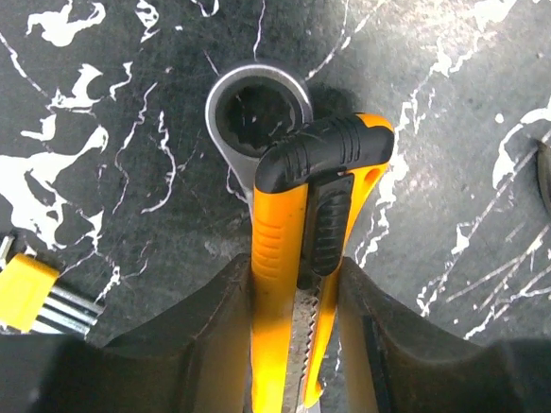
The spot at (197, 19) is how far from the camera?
The spot at (197, 19) is at a depth of 11.9 centimeters.

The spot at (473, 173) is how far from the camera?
The spot at (473, 173) is at a depth of 14.1 centimeters.

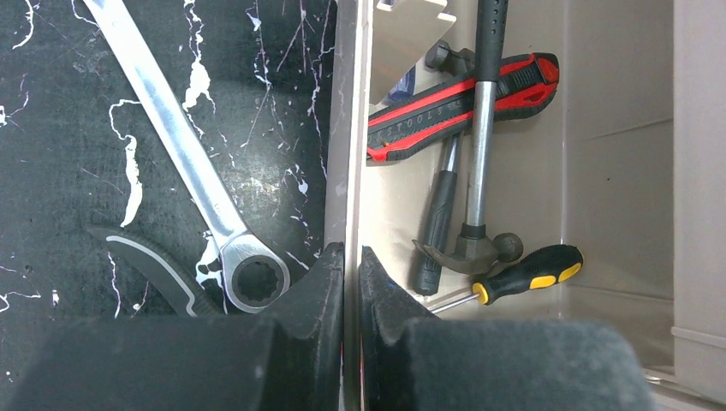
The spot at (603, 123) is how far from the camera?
The spot at (603, 123) is at a depth of 22.9 centimeters.

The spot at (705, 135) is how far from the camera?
The spot at (705, 135) is at a depth of 14.5 centimeters.

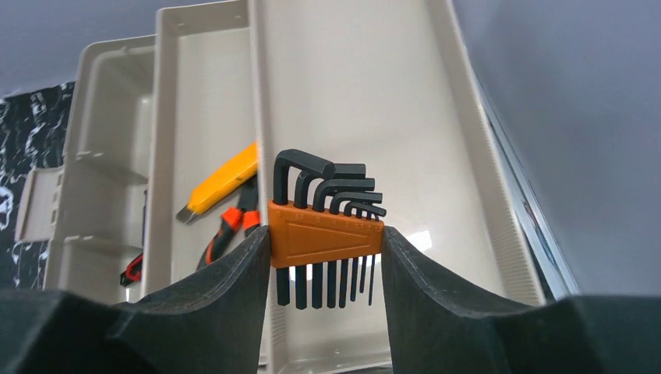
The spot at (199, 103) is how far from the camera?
The spot at (199, 103) is at a depth of 38.1 centimeters.

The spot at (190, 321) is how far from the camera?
The spot at (190, 321) is at a depth of 5.7 centimeters.

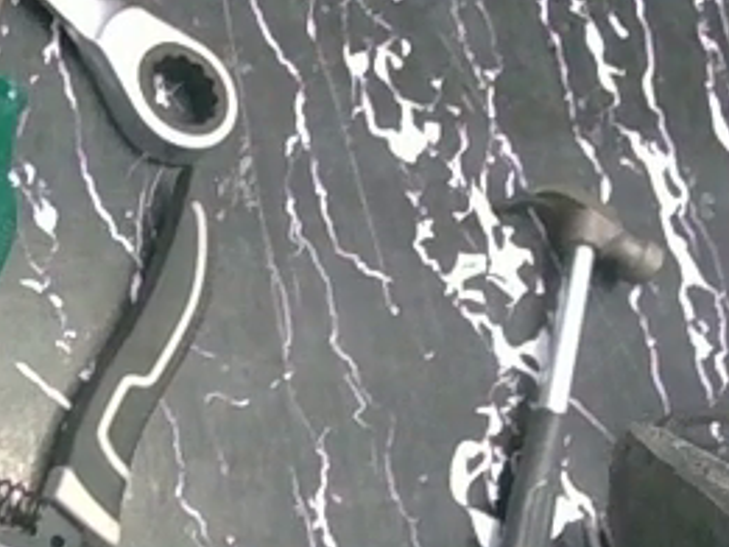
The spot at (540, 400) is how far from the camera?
The spot at (540, 400) is at a depth of 38.7 centimeters.

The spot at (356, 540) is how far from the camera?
The spot at (356, 540) is at a depth of 33.2 centimeters.

